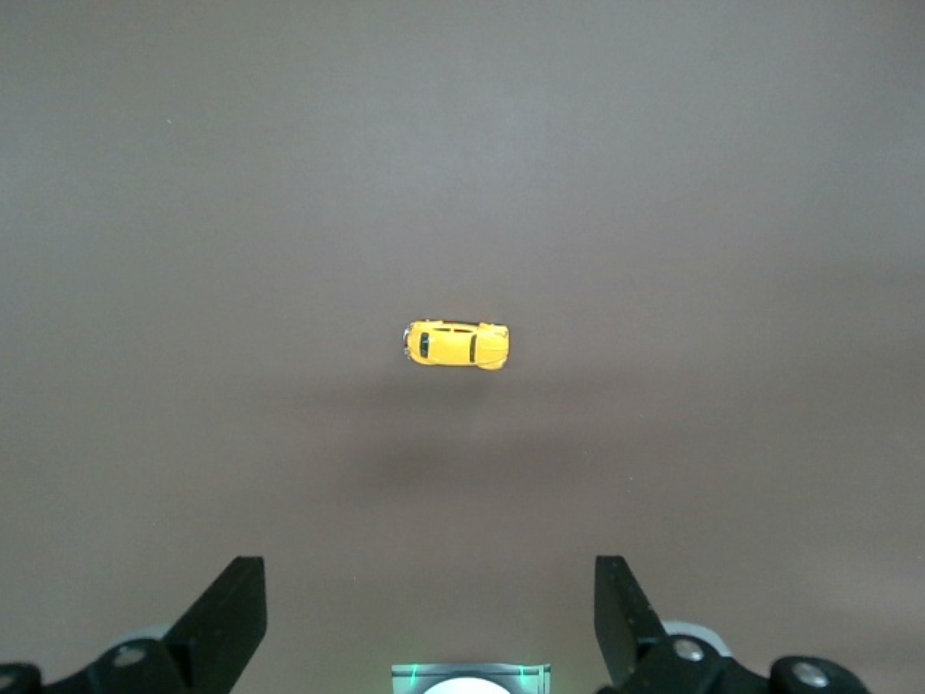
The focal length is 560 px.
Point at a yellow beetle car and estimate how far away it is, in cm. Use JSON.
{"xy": [435, 343], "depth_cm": 56.9}
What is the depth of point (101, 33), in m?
0.543
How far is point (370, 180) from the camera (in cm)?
56.9
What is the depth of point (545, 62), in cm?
54.4
